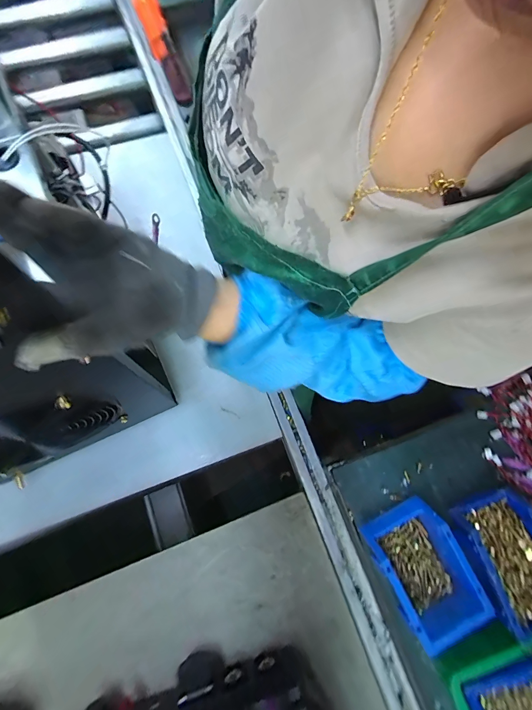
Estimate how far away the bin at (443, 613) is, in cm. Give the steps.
Endpoints: (392, 508), (464, 638)
Physical span ≈ 21.7 cm
Span in the image = √((464 − 392)² + (638 − 508)²) = 149 px
Focal length ≈ 330 px
Depth = focal length × physical span ÷ span in the image = 330 × 21.7 ÷ 149 = 48.1 cm
